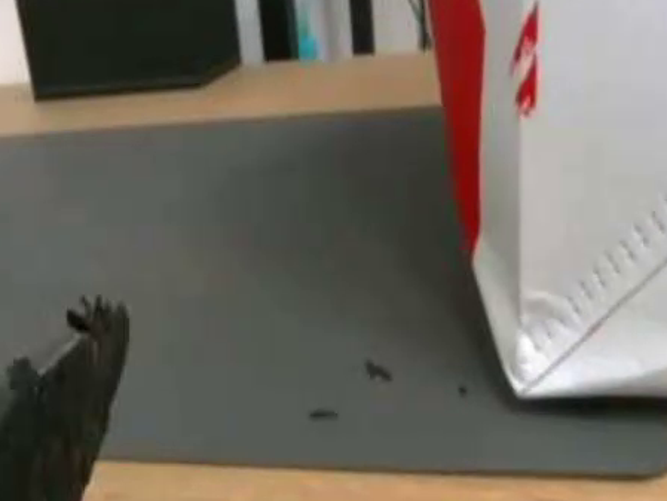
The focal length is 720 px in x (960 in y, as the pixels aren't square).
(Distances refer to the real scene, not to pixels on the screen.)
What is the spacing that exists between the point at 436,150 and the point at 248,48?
684 mm

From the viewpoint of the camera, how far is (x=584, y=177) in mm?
210

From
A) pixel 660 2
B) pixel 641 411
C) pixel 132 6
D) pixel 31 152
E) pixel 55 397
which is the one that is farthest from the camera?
pixel 132 6

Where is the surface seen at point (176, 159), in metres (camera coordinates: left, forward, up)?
(0.121, 0.573, 0.052)

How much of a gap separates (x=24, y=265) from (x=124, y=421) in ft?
0.613

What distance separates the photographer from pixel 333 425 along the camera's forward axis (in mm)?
256

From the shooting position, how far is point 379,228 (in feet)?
1.344

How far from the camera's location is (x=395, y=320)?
0.317 meters

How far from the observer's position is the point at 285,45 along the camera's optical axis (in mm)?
1028

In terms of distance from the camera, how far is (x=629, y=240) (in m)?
0.209

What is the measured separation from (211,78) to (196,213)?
0.375 m

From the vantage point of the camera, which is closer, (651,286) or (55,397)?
(55,397)

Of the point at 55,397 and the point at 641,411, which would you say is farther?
the point at 641,411

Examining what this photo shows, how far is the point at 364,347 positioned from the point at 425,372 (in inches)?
1.34

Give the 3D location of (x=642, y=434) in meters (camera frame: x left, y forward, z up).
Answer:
(-0.099, 0.224, -0.044)

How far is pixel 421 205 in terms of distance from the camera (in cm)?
42.5

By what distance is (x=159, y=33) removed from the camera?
2.553 feet

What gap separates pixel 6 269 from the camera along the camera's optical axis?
431 mm

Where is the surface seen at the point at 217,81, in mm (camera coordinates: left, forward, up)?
(127, 822, 139)

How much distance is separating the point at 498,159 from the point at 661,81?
50mm

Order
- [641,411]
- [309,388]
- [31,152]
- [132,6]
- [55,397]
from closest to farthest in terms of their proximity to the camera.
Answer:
[55,397], [641,411], [309,388], [31,152], [132,6]

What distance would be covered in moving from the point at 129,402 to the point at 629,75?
204mm

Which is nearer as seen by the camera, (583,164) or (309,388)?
(583,164)
